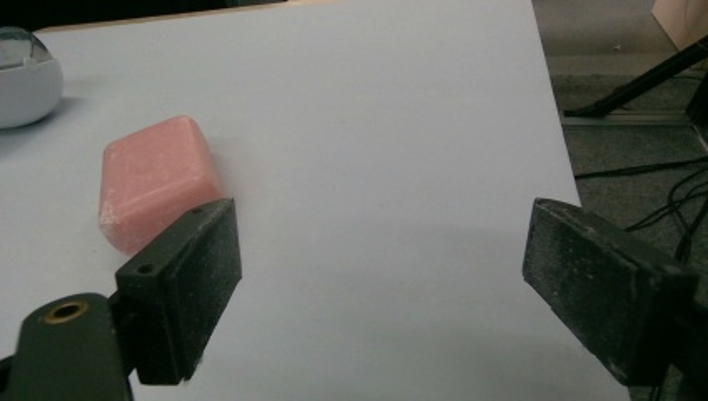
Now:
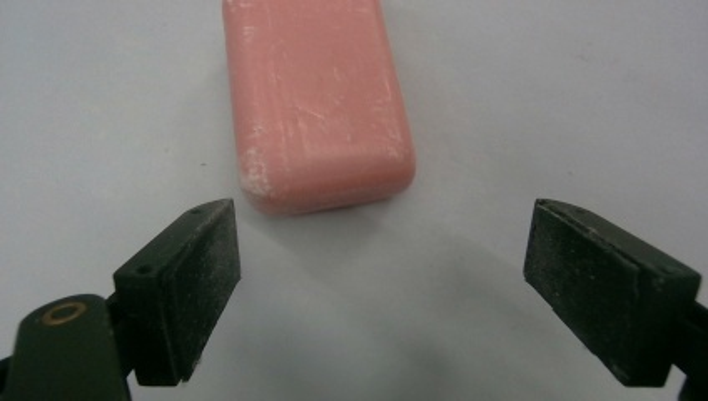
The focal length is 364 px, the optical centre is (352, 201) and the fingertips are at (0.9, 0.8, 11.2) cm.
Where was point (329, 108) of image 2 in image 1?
[156, 170]
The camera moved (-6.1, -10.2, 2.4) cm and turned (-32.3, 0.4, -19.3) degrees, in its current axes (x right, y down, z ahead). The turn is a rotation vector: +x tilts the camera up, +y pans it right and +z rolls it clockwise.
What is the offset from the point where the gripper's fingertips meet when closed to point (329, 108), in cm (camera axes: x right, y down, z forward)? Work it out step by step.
Same point in image 1: (156, 170)
Lens distortion: small
Without the rotation = (156, 170) rotated by (32.3, -0.4, 19.3) degrees = (159, -168)
Shift in y = -168 - 108 = -276 px
Pixels from centre = -168 - 201 = -369 px
Depth = (focal length * move down - pixels from centre * move ahead) / shift = (364 * (-10.2) - (-369) * 2.4) / (-276) = (-3712.8 - (-885.6)) / (-276) = -2827.2 / (-276) = 10.2 cm
Right of the camera = (x - centre x) * depth / focal length = (329 - 352) * 10.2 / 364 = -0.6 cm
Down from the camera = (y - centre y) * depth / focal length = (108 - 201) * 10.2 / 364 = -2.6 cm
Offset = (right, down, depth) - fingertips = (-0.6, -2.6, 10.2) - (0.9, 0.8, 11.2) = (-1.5, -3.4, -1.0) cm
Between the fingers? no
